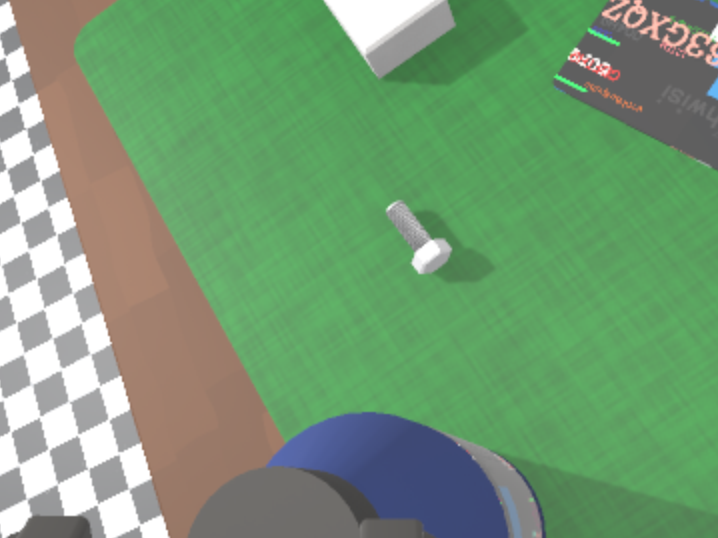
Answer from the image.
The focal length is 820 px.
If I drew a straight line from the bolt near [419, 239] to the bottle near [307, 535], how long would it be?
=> 17.4 centimetres
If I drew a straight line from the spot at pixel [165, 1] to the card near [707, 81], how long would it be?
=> 22.7 centimetres
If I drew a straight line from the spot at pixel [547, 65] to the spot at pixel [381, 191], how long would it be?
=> 7.7 centimetres
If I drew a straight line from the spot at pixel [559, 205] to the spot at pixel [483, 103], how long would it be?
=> 5.0 centimetres
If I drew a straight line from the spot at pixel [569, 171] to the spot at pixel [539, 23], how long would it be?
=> 6.1 centimetres
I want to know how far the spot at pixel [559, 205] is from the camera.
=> 28.4 centimetres
